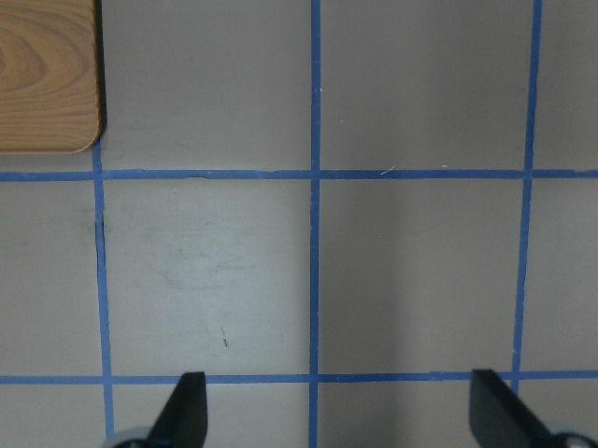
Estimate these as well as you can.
From the look of it, pixel (199,410) is 13.6cm from the camera.
Pixel (128,253) is at a depth of 48.8cm.
A string stretched from pixel (128,253) to pixel (158,255) would measure 3.4cm.
The direct distance between pixel (409,77) and pixel (49,232) works out to 43.7cm.
Pixel (323,383) sits 51.0cm from the camera.
The scene depth at pixel (158,255) is 49.0cm.
